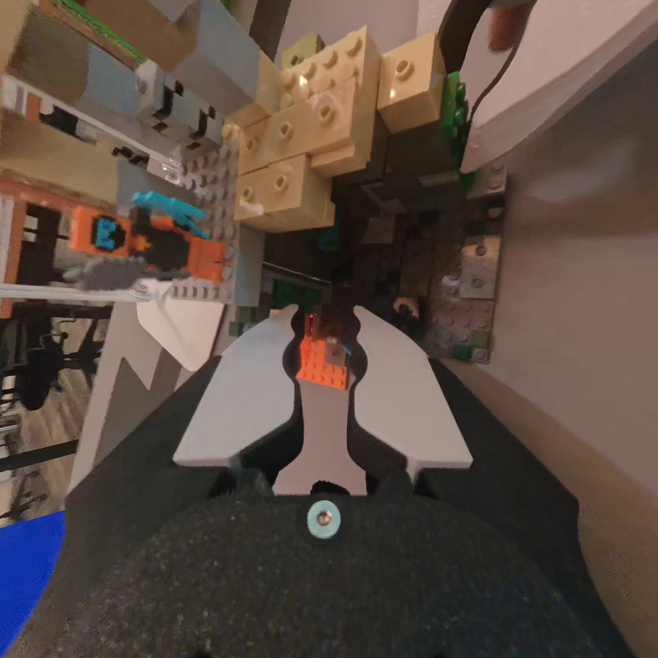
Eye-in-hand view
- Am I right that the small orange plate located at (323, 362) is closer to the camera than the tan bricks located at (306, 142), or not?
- No
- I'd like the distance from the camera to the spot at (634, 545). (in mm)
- ~113 mm
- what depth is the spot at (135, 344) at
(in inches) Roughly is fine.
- ~14 in
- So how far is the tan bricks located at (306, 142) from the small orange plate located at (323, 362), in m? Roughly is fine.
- ~0.14 m
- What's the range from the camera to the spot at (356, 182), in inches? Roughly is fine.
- ~4 in
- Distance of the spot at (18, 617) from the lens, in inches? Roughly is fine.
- ~13 in
